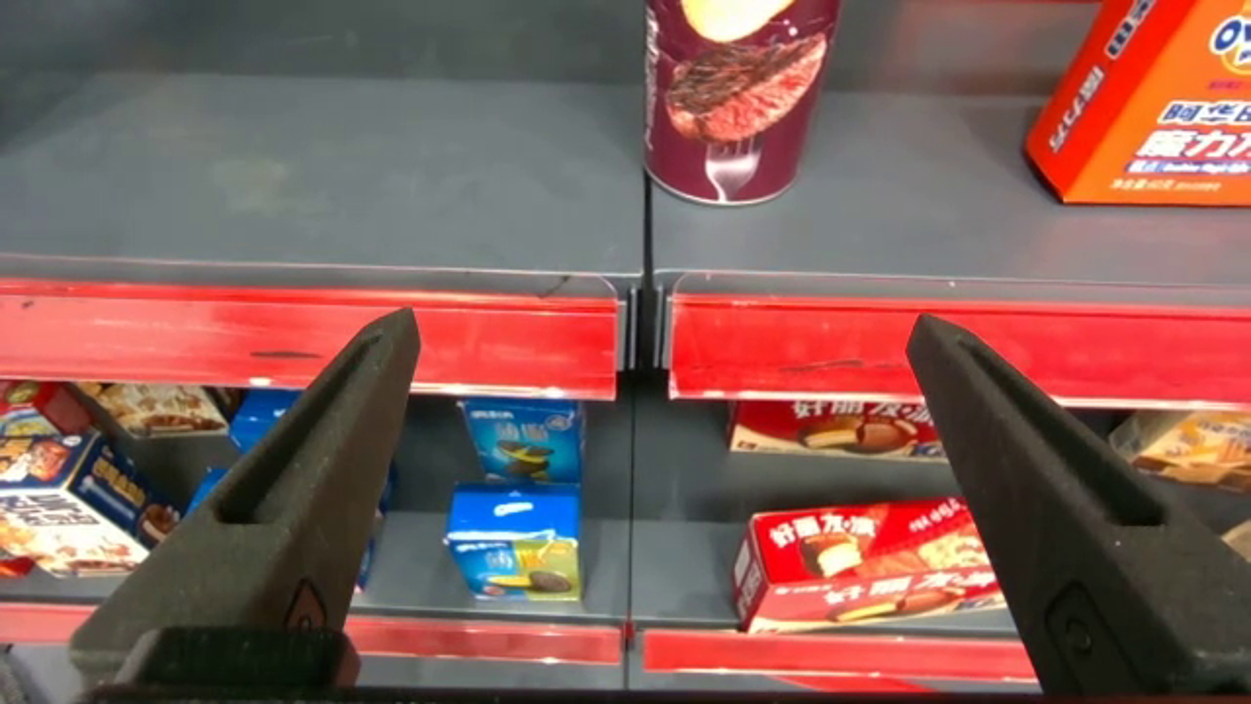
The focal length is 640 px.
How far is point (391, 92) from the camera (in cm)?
31.2
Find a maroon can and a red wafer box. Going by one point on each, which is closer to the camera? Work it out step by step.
Maroon can: pixel (735, 49), depth ≈ 20.5 cm
Red wafer box: pixel (841, 566), depth ≈ 43.8 cm
Depths: 20.5 < 43.8
Closer: maroon can
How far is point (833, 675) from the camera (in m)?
0.514
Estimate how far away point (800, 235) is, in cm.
24.6
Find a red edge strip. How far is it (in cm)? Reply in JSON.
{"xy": [36, 624], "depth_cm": 55.5}
